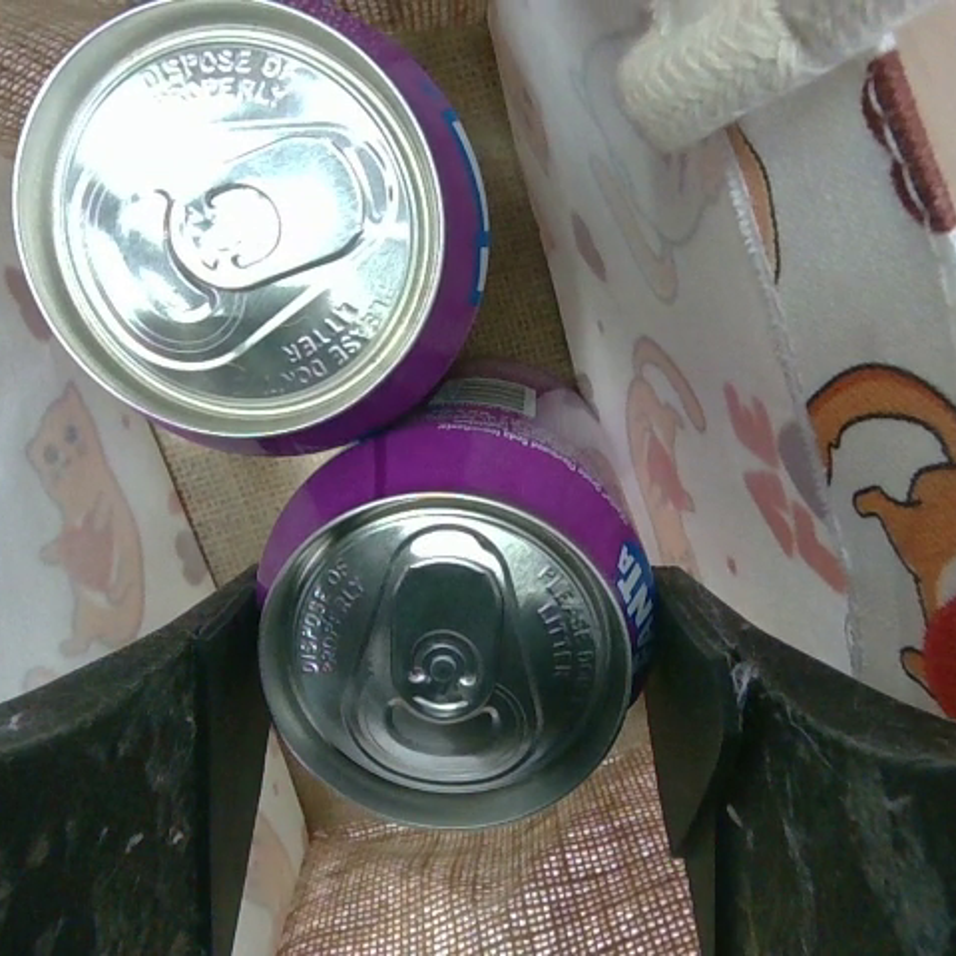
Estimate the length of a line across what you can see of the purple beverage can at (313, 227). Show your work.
True size ≈ 5.9 cm
Endpoints: (16, 227), (486, 227)
Size in the image = 486 - 16 = 470 px
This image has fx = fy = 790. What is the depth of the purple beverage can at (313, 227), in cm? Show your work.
Distance = focal length × true size / size in the image = 790 × 5.9 / 470 = 9.9 cm
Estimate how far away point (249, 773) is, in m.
0.118
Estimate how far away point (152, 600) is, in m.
0.190
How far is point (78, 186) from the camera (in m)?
0.095
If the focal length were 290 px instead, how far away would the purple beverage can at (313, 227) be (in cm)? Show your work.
Distance = focal length × true size / size in the image = 290 × 5.9 / 470 = 3.6 cm
